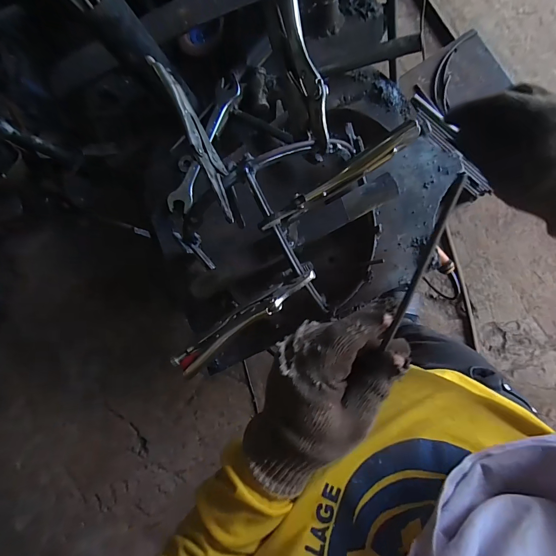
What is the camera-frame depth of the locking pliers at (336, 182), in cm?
32.3
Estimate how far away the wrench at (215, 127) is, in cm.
50.1
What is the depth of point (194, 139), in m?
0.36
